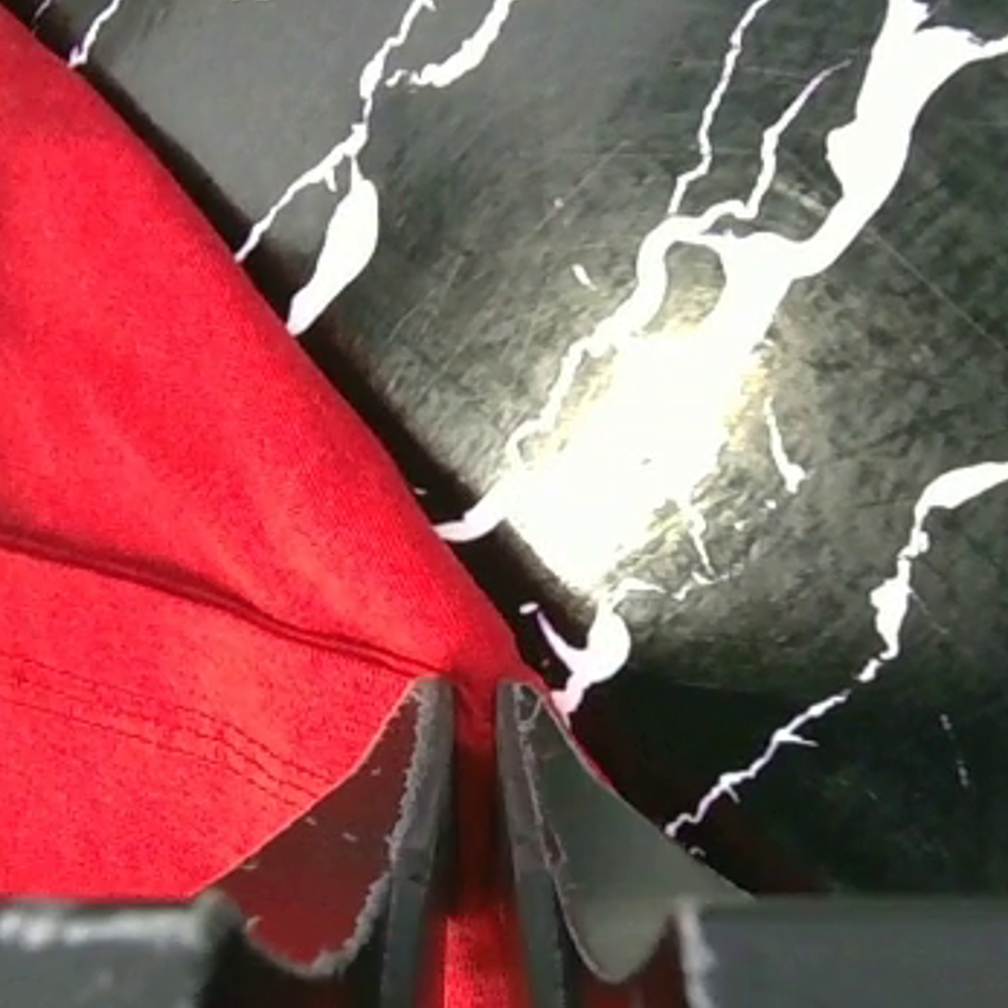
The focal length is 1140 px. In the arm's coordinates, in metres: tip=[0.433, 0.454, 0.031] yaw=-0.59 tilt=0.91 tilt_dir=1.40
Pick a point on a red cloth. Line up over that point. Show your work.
Red cloth: pixel (129, 588)
Spot straight below the gripper: (471, 703)
Offset right in the picture ≈ -0.062 m
Offset up in the picture ≈ 0.013 m
Picture right, in the arm's axes = (cos(yaw), sin(yaw)) = (cos(-0.59), sin(-0.59)) = (0.831, -0.556)
Picture up, in the arm's axes = (-sin(yaw), cos(yaw)) = (0.556, 0.831)
Move = offset right × picture right + offset up × picture up = -0.062 × (0.831, -0.556) + 0.013 × (0.556, 0.831) = (-0.044, 0.045) m
New position = tip + move = (0.433, 0.454) + (-0.044, 0.045) = (0.389, 0.499) m
Distance to move = √((-0.044)² + 0.045²) = 0.063 m
Lined up already (within 0.02 m)? 0.063 ≥ 0.02, so no
